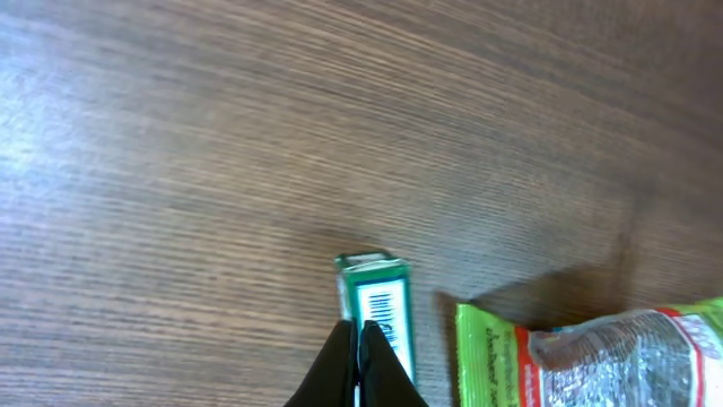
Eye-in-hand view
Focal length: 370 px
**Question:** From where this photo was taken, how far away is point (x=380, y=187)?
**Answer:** 17.0 cm.

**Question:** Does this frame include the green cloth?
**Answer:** Nope.

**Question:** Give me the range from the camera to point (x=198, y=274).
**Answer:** 15.1 cm.

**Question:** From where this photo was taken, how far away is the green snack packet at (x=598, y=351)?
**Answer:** 15.0 cm.

